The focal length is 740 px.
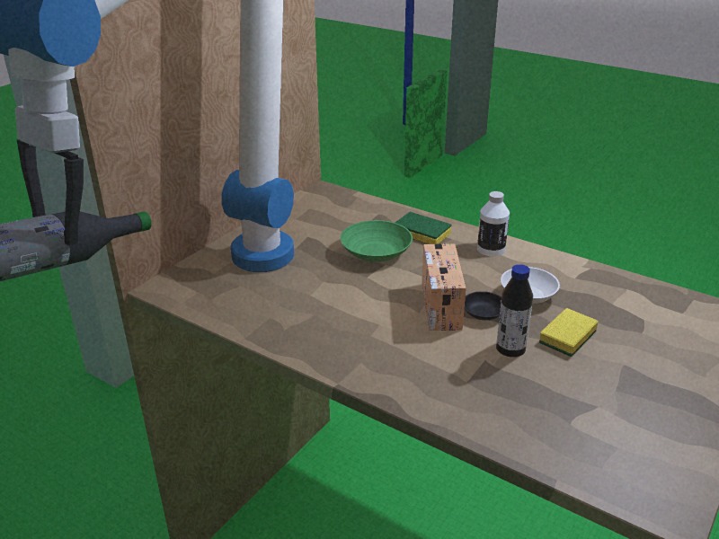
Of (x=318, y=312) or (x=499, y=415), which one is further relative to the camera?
(x=318, y=312)

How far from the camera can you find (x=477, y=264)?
5.188ft

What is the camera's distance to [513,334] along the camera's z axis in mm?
1291

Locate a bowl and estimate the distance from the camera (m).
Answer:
(376,240), 1.660 m

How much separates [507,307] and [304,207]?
69.6cm

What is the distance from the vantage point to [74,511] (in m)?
2.105

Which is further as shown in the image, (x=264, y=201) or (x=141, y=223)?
(x=264, y=201)

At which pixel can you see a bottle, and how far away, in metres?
(515, 313), 1.268 metres

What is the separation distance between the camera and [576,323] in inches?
53.43

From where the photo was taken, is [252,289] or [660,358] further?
[252,289]

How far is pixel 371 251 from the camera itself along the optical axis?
1624 mm

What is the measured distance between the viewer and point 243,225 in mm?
1549

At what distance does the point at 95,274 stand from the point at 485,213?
1330 millimetres

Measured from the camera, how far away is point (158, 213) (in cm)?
150.5

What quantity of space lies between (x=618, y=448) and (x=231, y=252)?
2.834 feet

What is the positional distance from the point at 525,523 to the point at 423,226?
94.2 cm

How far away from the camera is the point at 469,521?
2067 millimetres

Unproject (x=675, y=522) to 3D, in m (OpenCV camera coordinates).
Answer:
(0.430, 0.344, 1.013)

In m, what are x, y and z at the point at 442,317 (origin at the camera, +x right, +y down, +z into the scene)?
(0.153, 0.088, 1.368)

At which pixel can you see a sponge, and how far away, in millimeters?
(425, 228), 1666 millimeters
